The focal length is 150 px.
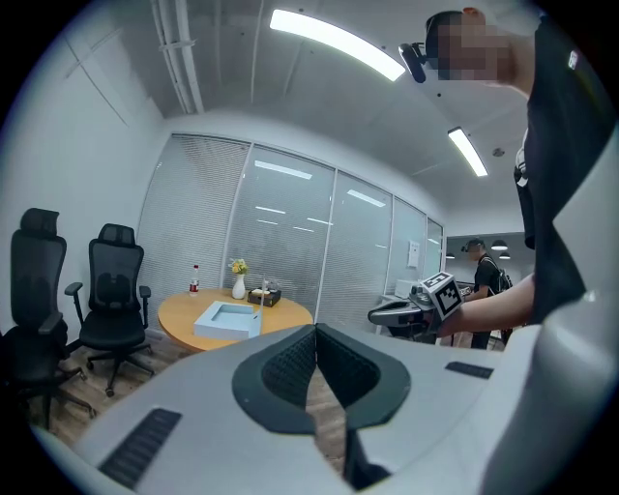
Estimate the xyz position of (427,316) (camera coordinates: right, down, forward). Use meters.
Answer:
(0.234, 0.135, 0.229)

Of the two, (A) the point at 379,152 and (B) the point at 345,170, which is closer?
(B) the point at 345,170

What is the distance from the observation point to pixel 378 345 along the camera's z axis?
0.072m

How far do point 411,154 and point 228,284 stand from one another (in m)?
3.733

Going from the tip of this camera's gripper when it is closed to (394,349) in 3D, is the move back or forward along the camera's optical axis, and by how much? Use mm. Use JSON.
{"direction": "back", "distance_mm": 46}

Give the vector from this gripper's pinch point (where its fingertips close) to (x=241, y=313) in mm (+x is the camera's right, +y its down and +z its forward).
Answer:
(-437, 348, 697)

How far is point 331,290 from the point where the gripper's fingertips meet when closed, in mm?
1714

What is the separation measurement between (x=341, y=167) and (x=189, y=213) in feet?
6.343

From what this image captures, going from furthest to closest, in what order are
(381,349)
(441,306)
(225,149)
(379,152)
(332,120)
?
(379,152), (332,120), (225,149), (441,306), (381,349)

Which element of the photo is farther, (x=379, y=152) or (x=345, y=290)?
(x=379, y=152)

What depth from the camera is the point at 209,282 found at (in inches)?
51.50

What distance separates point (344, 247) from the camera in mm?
1808

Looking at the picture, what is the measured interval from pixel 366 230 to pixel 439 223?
2.341 meters

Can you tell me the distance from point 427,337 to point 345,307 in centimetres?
169.9

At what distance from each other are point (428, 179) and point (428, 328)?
377.9cm

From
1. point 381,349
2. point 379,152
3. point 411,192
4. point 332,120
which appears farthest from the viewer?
point 411,192

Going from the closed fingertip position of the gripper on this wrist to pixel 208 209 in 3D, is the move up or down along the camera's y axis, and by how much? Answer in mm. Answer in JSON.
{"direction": "up", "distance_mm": 469}

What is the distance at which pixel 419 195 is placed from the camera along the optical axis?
2.427 m

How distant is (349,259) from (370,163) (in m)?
1.563

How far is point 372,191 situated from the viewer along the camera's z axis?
1.994m

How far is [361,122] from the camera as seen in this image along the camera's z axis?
1807 millimetres

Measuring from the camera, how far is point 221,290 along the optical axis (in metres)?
1.188

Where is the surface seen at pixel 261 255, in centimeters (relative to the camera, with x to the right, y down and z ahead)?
(-52.0, 7.1, 149.1)

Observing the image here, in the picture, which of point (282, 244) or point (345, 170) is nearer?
point (282, 244)

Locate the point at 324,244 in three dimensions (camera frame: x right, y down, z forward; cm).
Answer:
(16.3, -5.8, 172.0)

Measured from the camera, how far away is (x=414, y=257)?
2287 millimetres

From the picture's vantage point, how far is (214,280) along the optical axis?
1.327 meters
